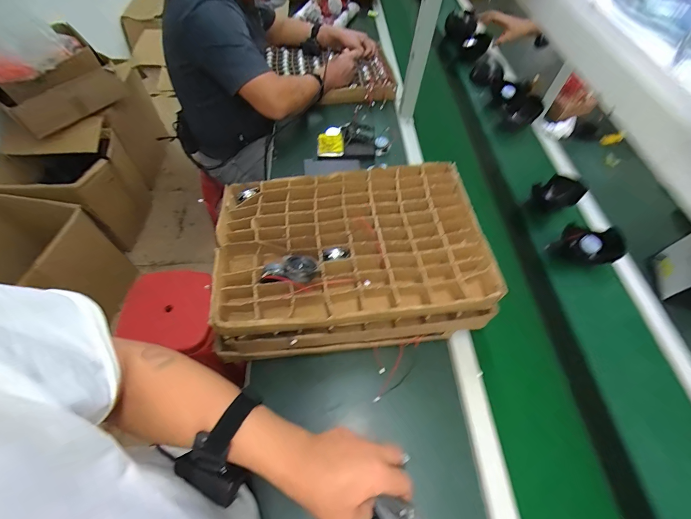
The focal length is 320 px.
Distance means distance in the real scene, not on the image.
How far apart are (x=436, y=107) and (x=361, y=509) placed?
1.168 metres

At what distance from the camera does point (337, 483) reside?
31.5 centimetres

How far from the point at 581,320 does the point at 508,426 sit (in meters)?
0.486

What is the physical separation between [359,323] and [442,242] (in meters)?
0.199

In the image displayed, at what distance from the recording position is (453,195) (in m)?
0.608

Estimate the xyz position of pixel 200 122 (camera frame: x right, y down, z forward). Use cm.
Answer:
(-41.8, -39.6, 93.0)

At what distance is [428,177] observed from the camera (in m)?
0.626

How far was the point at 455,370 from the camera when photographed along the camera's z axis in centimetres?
60.1

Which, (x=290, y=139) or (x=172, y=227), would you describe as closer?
(x=290, y=139)

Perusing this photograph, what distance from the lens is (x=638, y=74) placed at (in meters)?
0.306

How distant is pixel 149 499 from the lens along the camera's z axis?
9.51 inches

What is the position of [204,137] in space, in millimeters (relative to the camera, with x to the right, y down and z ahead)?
(-434, -376, 993)

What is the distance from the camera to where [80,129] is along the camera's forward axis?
3.419 feet

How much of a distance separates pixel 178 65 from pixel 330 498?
890 millimetres

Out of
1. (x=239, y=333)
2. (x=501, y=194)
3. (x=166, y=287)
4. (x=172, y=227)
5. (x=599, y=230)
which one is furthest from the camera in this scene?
(x=172, y=227)

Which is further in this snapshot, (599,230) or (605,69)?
(599,230)

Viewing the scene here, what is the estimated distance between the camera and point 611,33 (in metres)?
0.333

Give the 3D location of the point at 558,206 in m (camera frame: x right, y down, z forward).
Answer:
(0.541, -0.136, 0.818)

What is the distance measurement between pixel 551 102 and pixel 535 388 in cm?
85.9

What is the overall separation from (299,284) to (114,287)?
971 millimetres

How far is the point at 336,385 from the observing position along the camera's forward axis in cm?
59.0

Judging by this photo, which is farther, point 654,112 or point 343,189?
point 343,189

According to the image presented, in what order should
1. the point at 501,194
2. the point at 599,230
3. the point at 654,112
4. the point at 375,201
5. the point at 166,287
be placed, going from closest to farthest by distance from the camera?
the point at 654,112 < the point at 375,201 < the point at 599,230 < the point at 166,287 < the point at 501,194
